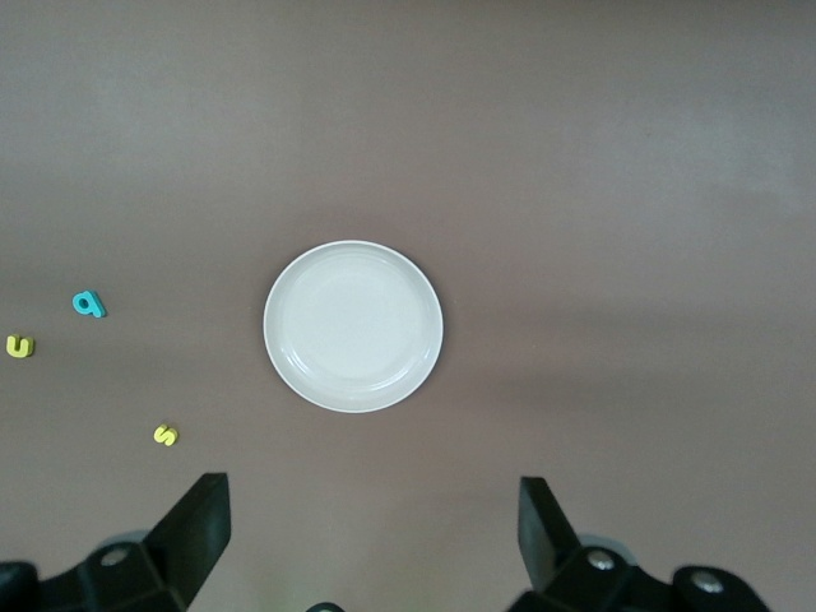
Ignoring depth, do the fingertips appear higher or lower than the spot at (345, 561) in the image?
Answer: higher
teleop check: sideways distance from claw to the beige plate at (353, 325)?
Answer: left by 5.1 cm
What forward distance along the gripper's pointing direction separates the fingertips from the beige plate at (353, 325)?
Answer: about 40.8 cm
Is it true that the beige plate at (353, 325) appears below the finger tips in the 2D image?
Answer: no
